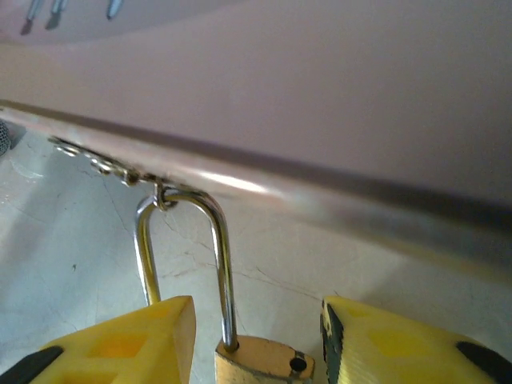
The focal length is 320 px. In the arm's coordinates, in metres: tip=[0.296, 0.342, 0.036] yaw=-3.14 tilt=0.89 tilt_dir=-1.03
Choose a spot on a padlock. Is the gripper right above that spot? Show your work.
Padlock: at (264, 362)
Where the gripper would land: (293, 305)
Gap right in the image ≈ -0.004 m
Gap up in the image ≈ -0.016 m
Image right, in the arm's axes = (cos(yaw), sin(yaw)) = (cos(-3.14), sin(-3.14)) = (-1.000, -0.002)
Image up, in the arm's axes = (-sin(yaw), cos(yaw)) = (0.002, -1.000)
Move = gap right × image right + gap up × image up = -0.004 × (-1.000, -0.002) + (-0.016) × (0.002, -1.000) = (0.004, 0.016) m
Goal = tip + move = (0.296, 0.342) + (0.004, 0.016) = (0.300, 0.358) m
Length of the move = √(0.004² + 0.016²) = 0.016 m
Lined up (within 0.02 m)? 0.016 < 0.02, so yes
